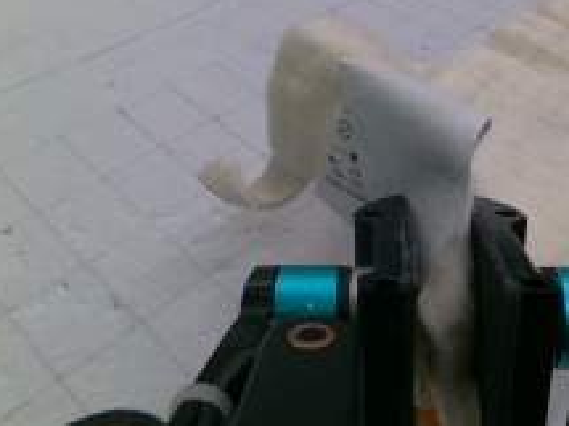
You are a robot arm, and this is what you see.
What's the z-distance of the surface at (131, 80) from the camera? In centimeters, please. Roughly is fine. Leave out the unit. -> 21
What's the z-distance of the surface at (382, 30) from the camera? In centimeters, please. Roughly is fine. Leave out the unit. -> 23
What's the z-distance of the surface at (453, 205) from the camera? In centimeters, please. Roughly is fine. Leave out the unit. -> 10
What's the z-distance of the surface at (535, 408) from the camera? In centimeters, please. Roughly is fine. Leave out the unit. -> 7
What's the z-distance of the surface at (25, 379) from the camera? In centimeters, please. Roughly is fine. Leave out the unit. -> 13
